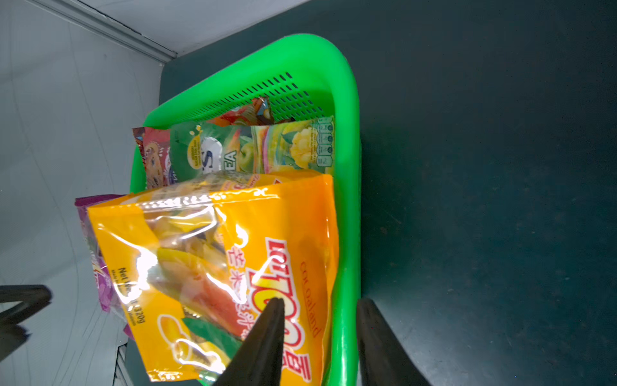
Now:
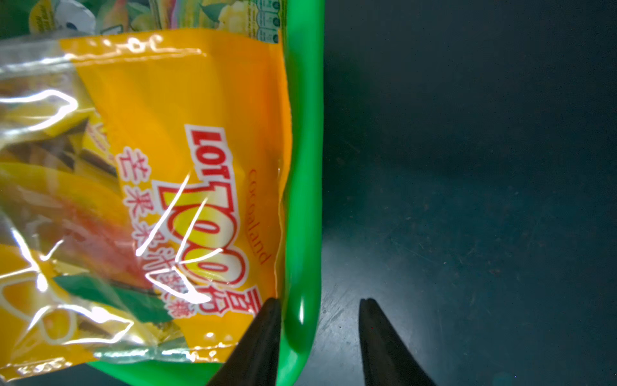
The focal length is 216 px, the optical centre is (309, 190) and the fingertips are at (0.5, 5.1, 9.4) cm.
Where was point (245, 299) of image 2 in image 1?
[298, 362]
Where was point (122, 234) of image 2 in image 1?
[226, 298]
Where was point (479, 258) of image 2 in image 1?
[531, 344]
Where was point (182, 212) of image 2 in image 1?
[259, 291]
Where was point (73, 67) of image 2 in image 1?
[212, 205]
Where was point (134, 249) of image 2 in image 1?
[232, 309]
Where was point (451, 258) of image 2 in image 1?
[498, 338]
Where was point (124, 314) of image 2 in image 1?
[217, 349]
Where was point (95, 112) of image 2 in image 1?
[220, 226]
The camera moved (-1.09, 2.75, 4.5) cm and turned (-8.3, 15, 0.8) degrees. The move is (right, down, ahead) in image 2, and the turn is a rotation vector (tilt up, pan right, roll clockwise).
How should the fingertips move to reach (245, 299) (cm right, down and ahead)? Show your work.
In image 1: (298, 362)
Lens distortion: small, but non-square pixels can throw off triangulation
Depth ≈ 10.5 cm
Right of the camera ≈ -3.1 cm
Down from the camera ≈ 5.0 cm
From the fingertips = (right, down, depth) - fingertips = (-3.1, 5.0, 10.5) - (0.5, 5.1, 9.4) = (-3.6, -0.1, 1.1) cm
If I closed now, would that point be between the fingertips? maybe
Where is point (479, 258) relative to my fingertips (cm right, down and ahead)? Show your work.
In image 1: (531, 344)
Lens distortion: small
With the camera's turn undone = (531, 344) rotated by (8.3, -15, -0.8) degrees = (428, 277)
Disparity in x = 428 - 479 = -51 px
Pixels from centre = 428 - 309 = 119 px
Depth = (focal length · move right - pixels from centre · move ahead) / disparity = (216 · (-1.09) - 119 · 4.5) / (-51) = (-235.44 - 535.5) / (-51) = -770.94 / (-51) = 15.1 cm
Right of the camera ≈ 11.9 cm
Down from the camera ≈ 4.5 cm
From the fingertips = (right, down, depth) - fingertips = (11.9, 4.5, 15.1) - (0.5, 5.1, 9.4) = (11.4, -0.6, 5.7) cm
If I closed now, would that point be between the fingertips? no
